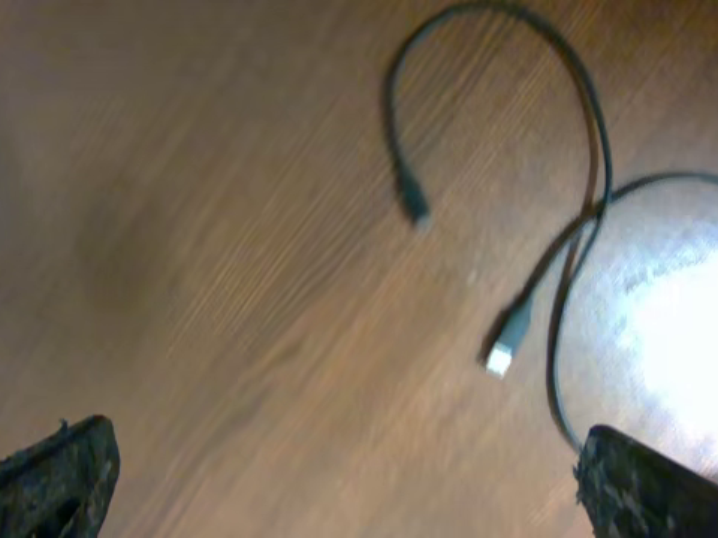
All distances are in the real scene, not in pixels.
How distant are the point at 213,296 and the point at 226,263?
23 millimetres

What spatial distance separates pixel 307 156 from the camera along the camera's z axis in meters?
0.306

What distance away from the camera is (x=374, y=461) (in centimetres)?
31.3

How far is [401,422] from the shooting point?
31.0 cm

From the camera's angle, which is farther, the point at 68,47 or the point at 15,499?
the point at 68,47

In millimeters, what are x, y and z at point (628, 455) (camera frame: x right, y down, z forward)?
(44, 31, 80)

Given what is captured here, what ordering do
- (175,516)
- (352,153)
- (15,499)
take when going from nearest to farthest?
(15,499) < (352,153) < (175,516)

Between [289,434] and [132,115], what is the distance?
0.232 meters

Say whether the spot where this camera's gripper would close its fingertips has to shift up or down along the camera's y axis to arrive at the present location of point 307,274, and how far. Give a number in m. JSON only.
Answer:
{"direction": "up", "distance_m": 0.031}

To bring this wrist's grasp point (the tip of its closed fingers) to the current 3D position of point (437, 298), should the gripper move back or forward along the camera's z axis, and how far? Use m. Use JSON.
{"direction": "forward", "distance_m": 0.210}

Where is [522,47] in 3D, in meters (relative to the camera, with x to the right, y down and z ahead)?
(0.099, -0.134, 0.293)

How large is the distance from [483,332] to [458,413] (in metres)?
0.054

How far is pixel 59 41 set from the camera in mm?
314

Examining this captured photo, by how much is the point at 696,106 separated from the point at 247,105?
272 mm

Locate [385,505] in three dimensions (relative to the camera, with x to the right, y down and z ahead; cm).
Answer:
(1.7, 15.3, 31.4)

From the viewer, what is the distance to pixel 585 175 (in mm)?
294

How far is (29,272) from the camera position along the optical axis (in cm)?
32.4

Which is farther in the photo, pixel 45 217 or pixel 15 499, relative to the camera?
pixel 45 217

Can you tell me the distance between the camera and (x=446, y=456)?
12.17 inches

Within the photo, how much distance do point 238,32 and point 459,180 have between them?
16.8 cm

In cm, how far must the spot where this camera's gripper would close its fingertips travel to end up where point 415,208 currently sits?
22.3

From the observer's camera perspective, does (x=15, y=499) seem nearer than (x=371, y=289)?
Yes

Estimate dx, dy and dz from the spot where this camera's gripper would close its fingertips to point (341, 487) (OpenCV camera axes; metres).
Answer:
(-0.010, 0.108, 0.220)

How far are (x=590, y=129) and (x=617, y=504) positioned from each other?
0.262 m

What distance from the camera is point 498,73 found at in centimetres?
29.5

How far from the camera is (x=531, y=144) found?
0.296 meters

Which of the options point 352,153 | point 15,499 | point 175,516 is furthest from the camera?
point 175,516
